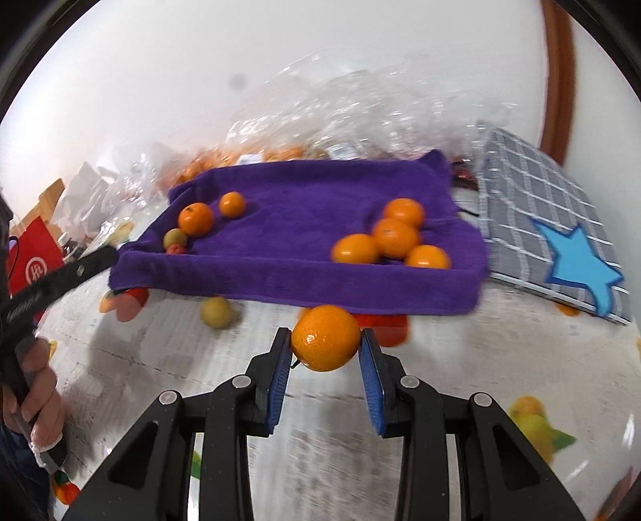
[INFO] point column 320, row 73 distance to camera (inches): 13.5
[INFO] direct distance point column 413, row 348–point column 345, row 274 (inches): 2.7
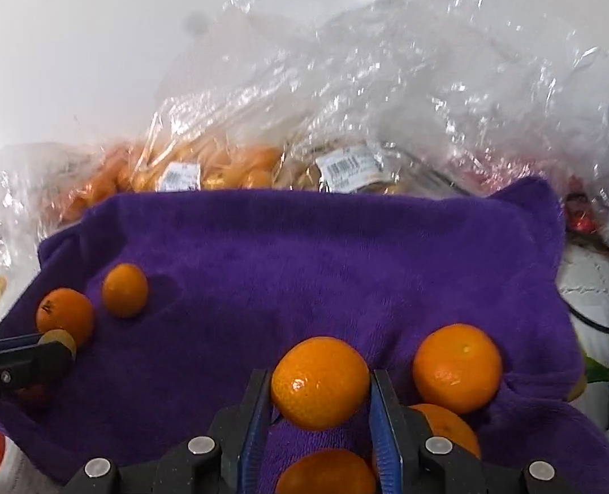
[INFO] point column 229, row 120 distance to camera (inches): 12.5
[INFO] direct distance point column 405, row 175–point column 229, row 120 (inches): 7.0
